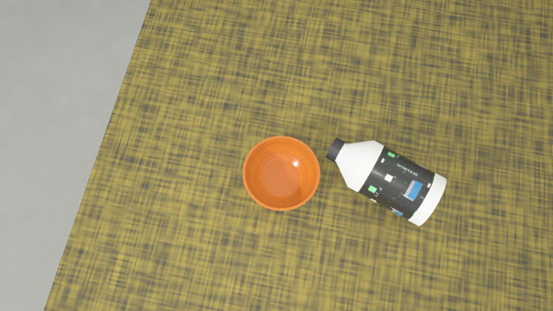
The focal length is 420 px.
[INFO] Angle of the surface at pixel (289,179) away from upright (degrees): 90
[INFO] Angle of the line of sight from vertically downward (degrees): 18
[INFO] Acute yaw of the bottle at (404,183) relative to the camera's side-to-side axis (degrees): 30
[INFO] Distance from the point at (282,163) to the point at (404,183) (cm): 16.2
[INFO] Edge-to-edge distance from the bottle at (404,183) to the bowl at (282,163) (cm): 1.1
